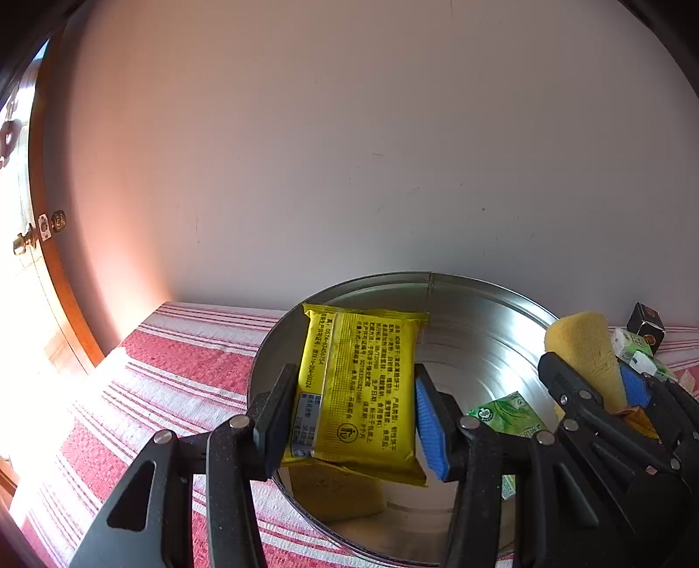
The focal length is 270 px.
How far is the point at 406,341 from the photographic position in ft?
0.381

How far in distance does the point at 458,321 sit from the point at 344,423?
23.1 cm

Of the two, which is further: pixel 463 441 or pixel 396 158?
pixel 396 158

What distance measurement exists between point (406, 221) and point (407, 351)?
0.199 m

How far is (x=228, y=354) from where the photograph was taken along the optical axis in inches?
10.75

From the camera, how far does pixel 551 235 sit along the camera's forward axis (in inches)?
9.72

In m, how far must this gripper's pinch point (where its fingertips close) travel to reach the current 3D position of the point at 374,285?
0.163

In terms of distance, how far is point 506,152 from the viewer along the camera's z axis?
0.216 metres

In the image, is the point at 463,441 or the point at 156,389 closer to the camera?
the point at 463,441

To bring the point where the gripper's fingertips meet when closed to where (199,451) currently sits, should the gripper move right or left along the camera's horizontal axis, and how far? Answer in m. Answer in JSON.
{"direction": "left", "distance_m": 0.048}

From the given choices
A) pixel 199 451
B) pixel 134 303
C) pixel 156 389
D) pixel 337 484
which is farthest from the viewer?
pixel 134 303

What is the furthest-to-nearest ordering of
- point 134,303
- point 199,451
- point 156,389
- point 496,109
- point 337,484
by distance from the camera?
point 134,303
point 156,389
point 496,109
point 337,484
point 199,451

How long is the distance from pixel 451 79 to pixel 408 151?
0.096 m

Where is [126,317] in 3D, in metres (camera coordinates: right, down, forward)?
(-0.514, 0.042, 0.456)

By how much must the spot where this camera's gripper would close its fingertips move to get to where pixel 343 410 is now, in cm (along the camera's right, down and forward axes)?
(-0.3, 0.7, -3.5)

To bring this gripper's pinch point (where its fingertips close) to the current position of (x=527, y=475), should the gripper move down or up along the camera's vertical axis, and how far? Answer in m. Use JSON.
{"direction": "down", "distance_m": 0.018}

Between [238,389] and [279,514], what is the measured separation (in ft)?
0.424

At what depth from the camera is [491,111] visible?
19.7cm

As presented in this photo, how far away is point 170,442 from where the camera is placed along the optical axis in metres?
0.061

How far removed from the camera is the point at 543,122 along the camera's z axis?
0.610ft

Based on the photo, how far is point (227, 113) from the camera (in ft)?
0.781

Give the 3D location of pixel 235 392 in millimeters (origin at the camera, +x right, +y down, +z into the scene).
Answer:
(-110, 88, 227)

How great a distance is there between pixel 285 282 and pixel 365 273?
10.6cm

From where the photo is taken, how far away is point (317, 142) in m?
0.248

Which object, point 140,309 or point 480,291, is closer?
point 480,291

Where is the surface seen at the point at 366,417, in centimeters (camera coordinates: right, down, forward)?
(0.5, 4.4, 9.4)

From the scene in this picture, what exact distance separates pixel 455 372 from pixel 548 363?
0.424 ft
